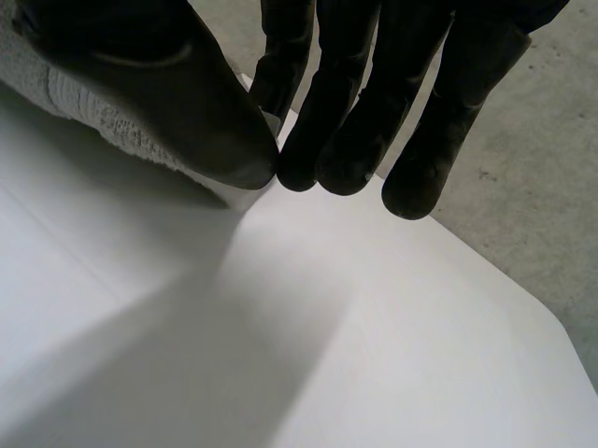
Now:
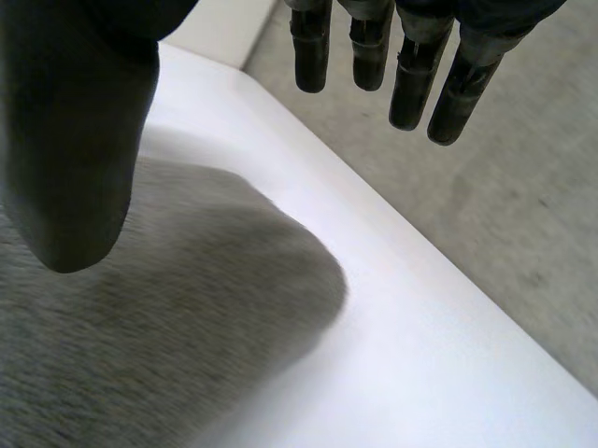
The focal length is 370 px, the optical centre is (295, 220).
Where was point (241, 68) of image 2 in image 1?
out of view
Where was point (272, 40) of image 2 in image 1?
out of view
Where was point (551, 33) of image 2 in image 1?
out of view
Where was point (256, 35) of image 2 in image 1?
out of view
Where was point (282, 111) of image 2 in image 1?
out of view
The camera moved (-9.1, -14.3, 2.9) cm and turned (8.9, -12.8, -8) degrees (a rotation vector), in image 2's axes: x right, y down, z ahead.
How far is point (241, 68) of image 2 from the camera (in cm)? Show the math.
Same point in image 1: out of view, so can't triangulate
Depth by eye ≈ 92.0 cm
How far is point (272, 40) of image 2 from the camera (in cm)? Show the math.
Same point in image 1: out of view, so can't triangulate
Depth by eye ≈ 87.4 cm
